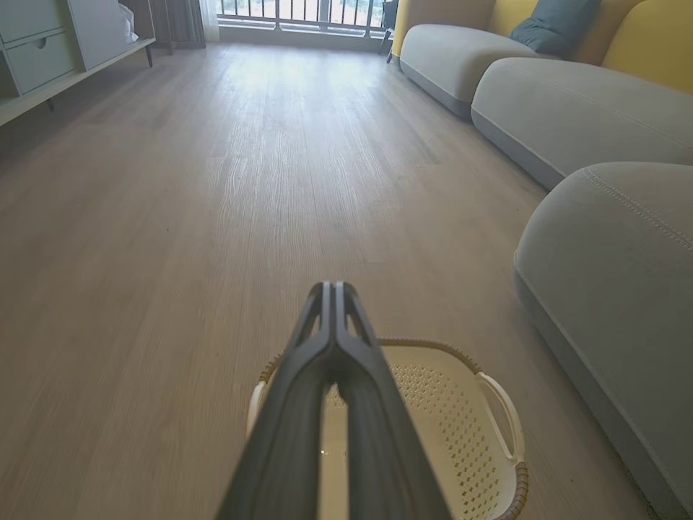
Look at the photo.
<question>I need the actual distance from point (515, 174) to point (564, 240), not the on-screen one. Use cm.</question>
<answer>about 83.0 centimeters</answer>
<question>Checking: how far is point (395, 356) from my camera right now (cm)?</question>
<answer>about 50.4 centimeters</answer>
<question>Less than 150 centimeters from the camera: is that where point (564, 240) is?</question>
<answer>yes</answer>
